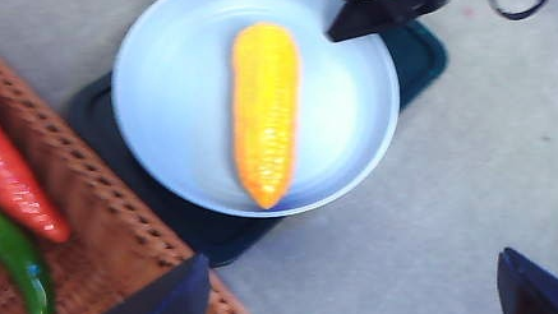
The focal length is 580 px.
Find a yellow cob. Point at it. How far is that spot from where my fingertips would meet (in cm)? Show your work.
Where the fingertips would meet: at (360, 267), depth: about 12.3 cm
Yellow cob: at (264, 51), depth: about 41.7 cm
Forward = object depth - fingertip depth = 41.7 - 12.3 = 29.4 cm
Right of the fingertips: about -6.6 cm
Down from the fingertips: about -8.5 cm
Total distance = sqrt(forward^2 + right^2 + down^2) = sqrt(29.4^2 + (-6.6)^2 + (-8.5)^2) = 31.3 cm
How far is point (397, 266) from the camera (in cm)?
41.5
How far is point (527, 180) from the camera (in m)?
0.465
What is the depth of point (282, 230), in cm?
40.9
